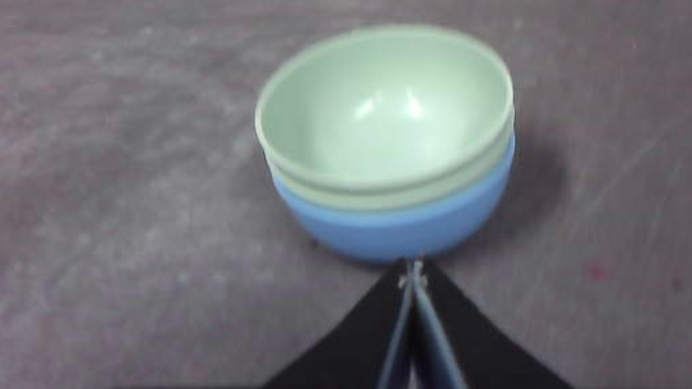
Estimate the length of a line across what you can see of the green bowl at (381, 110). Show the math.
Real size ~ 12.9 cm
Opposite edges: (256, 114), (512, 114)
Size in the image = 512 - 256 = 256 px
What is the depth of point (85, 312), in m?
0.334
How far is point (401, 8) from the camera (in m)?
0.663
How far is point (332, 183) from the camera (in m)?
0.275
